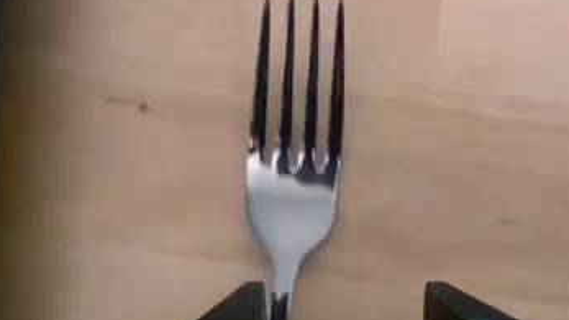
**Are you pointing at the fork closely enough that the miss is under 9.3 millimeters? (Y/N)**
N.

